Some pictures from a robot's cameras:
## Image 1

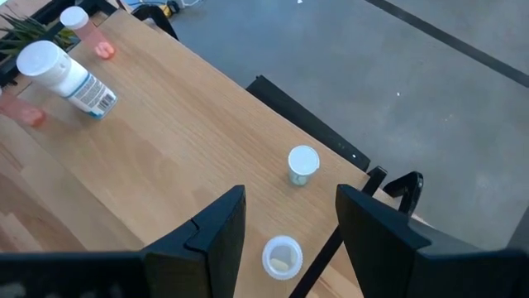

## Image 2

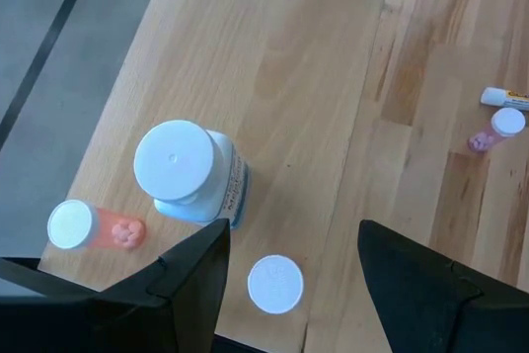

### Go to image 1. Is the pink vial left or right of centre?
left

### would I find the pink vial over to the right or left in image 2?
right

